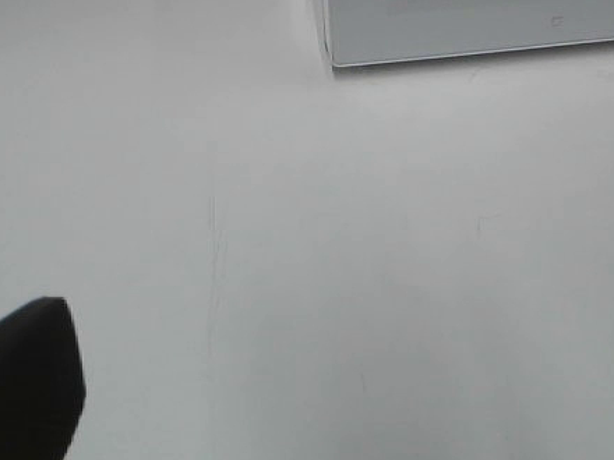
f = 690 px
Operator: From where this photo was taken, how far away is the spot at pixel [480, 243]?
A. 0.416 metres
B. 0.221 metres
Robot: A.
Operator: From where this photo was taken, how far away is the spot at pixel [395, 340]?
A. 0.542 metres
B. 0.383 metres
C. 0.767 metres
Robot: B.
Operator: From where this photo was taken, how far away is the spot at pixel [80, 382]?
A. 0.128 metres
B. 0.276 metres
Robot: A.
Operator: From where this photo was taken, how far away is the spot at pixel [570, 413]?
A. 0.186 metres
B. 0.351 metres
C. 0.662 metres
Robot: B.
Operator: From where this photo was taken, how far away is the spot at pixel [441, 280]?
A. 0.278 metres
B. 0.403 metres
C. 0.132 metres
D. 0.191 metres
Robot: B.
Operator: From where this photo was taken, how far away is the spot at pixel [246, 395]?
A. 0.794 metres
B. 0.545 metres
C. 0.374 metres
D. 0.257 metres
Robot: C.
